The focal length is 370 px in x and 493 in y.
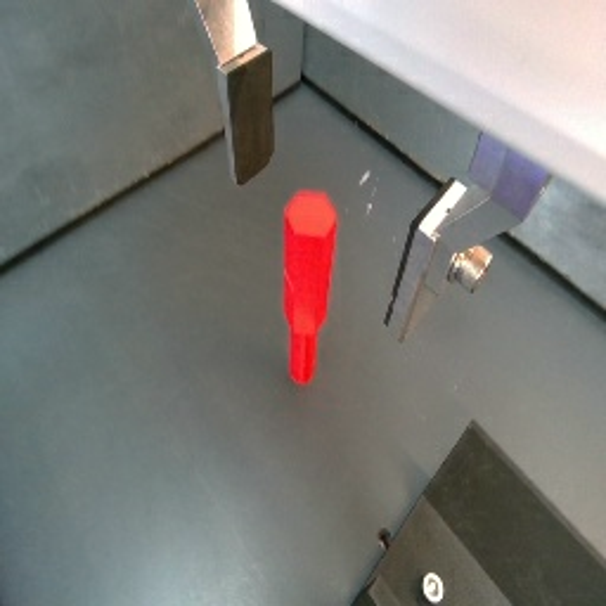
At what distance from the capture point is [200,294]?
262 mm

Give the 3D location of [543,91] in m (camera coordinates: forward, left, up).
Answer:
(0.060, -0.041, 0.026)

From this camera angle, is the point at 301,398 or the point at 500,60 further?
the point at 301,398

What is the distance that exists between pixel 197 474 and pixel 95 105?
226 mm

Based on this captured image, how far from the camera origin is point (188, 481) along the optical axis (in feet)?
0.666

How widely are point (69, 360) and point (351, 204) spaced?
224 millimetres

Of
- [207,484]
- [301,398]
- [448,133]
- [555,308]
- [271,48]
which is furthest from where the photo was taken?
[271,48]

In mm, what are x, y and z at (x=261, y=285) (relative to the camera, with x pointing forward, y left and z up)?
(268, 25, 11)

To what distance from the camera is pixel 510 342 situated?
0.829ft

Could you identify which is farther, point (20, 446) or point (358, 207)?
point (358, 207)

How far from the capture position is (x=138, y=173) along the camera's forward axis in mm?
306

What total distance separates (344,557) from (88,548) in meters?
0.130

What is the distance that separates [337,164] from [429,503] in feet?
0.740

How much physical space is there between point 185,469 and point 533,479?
0.648 ft

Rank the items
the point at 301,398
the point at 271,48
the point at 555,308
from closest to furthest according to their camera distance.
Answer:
the point at 301,398 → the point at 555,308 → the point at 271,48

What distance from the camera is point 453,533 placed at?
0.189 metres

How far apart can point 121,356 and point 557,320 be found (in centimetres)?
30.0

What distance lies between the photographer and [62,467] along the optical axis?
20.4cm

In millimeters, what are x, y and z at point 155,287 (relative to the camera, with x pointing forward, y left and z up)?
(264, 100, 10)

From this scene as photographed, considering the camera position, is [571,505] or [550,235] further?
[550,235]

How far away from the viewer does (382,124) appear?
1.138 feet

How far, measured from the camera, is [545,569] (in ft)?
0.550

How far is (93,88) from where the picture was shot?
0.927ft
